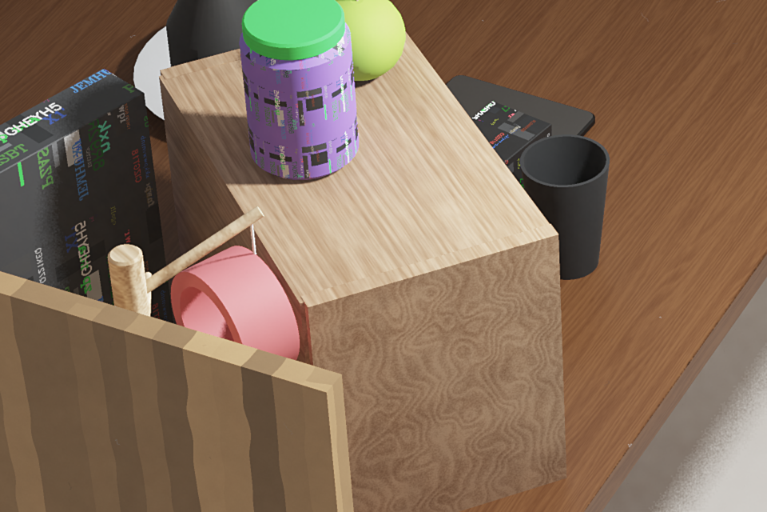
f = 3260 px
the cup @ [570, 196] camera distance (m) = 2.8
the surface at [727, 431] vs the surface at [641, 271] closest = surface at [641, 271]
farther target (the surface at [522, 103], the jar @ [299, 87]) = surface at [522, 103]
